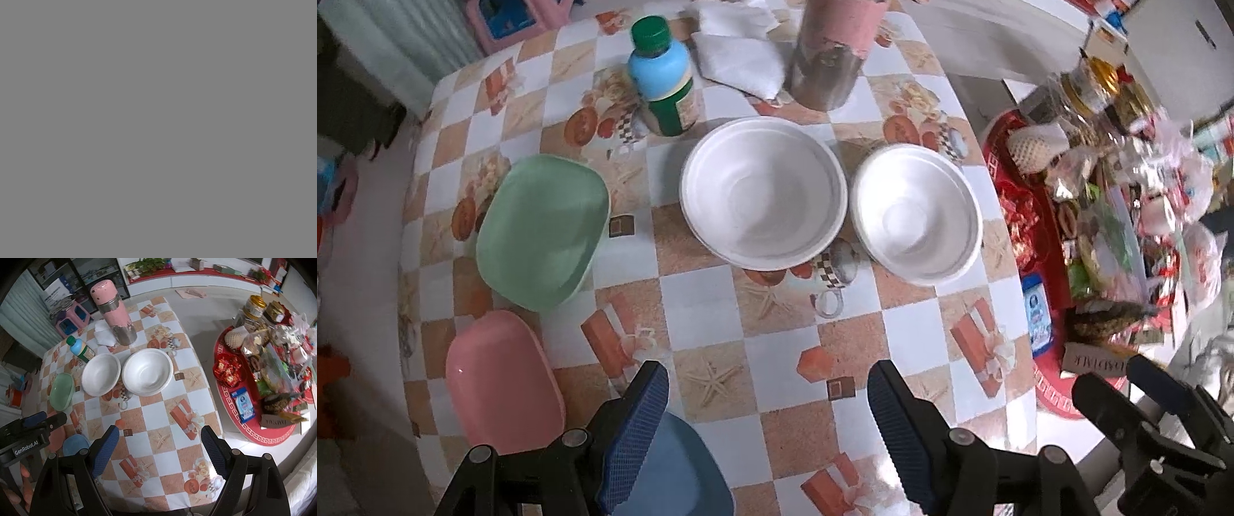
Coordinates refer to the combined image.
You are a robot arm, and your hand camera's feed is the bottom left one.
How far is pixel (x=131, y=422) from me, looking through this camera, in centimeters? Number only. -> 30.9
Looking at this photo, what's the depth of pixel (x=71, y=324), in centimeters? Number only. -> 106.6
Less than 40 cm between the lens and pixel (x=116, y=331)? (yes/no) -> yes
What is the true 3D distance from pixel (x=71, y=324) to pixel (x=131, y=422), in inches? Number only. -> 63.4
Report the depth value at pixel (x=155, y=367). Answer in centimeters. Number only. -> 33.1
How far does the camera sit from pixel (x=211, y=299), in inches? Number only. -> 43.5
